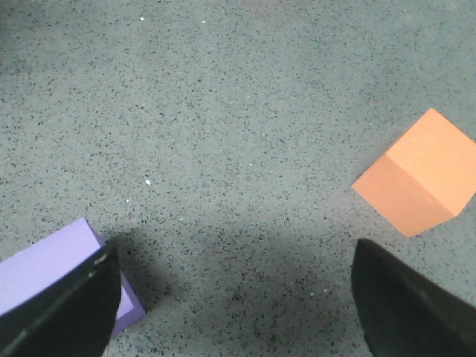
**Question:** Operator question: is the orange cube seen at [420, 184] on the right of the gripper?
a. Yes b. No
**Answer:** a.

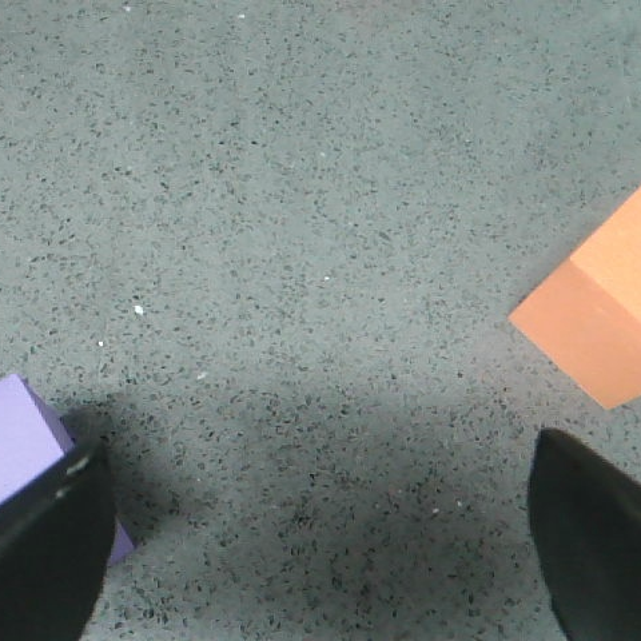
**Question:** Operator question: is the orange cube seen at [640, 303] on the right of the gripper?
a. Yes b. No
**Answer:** a.

